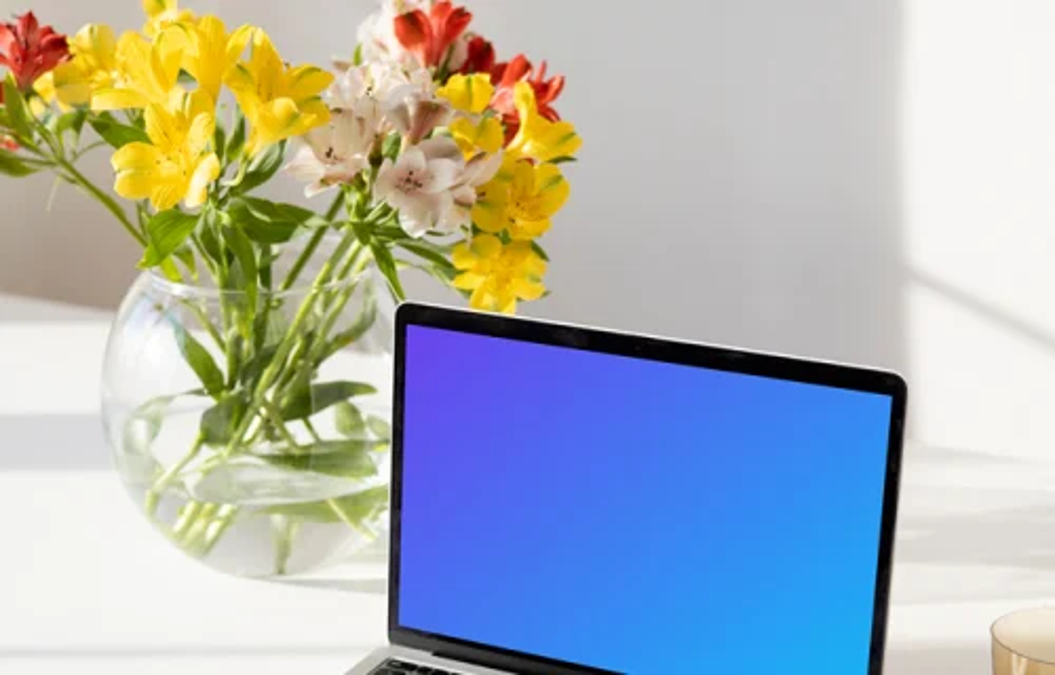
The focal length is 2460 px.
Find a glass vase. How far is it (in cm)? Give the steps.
Location: (256, 414)
Endpoints: (260, 574), (277, 262)
Size in pixels = sqrt((277 - 260)^2 + (574 - 262)^2) = 312 px
Real size ≈ 19.9 cm
Distance = focal length * real size / size in pixels = 2460 * 19.9 / 312 = 156.9 cm
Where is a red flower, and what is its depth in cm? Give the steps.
Location: (539, 85)
Endpoints: (492, 102), (562, 79)
Size in pixels = sqrt((562 - 492)^2 + (102 - 79)^2) = 74 px
Real size ≈ 4.5 cm
Distance = focal length * real size / size in pixels = 2460 * 4.5 / 74 = 149.6 cm
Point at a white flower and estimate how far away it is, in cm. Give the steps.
Location: (420, 184)
Endpoints: (401, 224), (444, 138)
Size in pixels = sqrt((444 - 401)^2 + (224 - 138)^2) = 96 px
Real size ≈ 5.7 cm
Distance = focal length * real size / size in pixels = 2460 * 5.7 / 96 = 146.1 cm
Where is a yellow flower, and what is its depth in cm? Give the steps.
Location: (277, 95)
Endpoints: (254, 32), (304, 131)
Size in pixels = sqrt((304 - 254)^2 + (131 - 32)^2) = 111 px
Real size ≈ 6.5 cm
Distance = focal length * real size / size in pixels = 2460 * 6.5 / 111 = 144.1 cm
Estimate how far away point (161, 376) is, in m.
1.556
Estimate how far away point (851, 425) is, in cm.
133.4
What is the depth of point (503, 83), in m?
1.514
